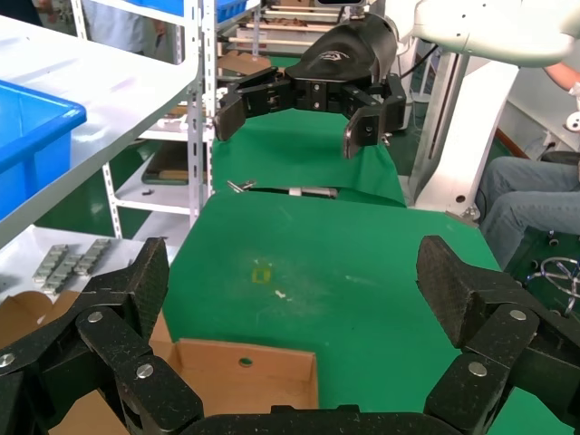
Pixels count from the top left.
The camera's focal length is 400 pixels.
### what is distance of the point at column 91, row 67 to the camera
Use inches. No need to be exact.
From the viewpoint of this photo, the point at column 91, row 67 is 23 inches away.

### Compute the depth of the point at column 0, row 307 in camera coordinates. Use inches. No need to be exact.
The range from the camera to the point at column 0, row 307 is 17 inches.

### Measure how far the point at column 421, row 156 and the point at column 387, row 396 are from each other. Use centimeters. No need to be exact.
Measured in 3D, the distance from the point at column 421, row 156 to the point at column 387, row 396 is 169 centimeters.

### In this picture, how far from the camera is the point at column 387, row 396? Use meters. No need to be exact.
In this image, the depth of the point at column 387, row 396 is roughly 0.52 meters.

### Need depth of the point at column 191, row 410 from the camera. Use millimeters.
In this image, the depth of the point at column 191, row 410 is roughly 75 millimeters.

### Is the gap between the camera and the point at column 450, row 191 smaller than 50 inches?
no

